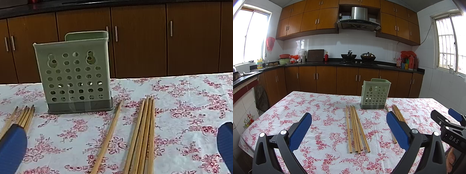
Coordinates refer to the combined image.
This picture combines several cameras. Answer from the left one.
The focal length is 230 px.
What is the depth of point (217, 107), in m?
0.411
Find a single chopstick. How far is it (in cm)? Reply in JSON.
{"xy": [99, 157], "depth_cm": 29.6}
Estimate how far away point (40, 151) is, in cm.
31.6
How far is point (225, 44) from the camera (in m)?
1.596
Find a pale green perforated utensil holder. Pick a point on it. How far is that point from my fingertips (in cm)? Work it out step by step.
Where the fingertips would meet: at (125, 126), depth ≈ 12.9 cm
Pale green perforated utensil holder: at (73, 76), depth ≈ 40.2 cm
Forward = object depth - fingertip depth = 40.2 - 12.9 = 27.3 cm
Right of the fingertips ≈ -8.9 cm
Down from the fingertips ≈ -1.2 cm
Total distance = √(forward² + right² + down²) = √(27.3² + (-8.9)² + (-1.2)²) = 28.7 cm
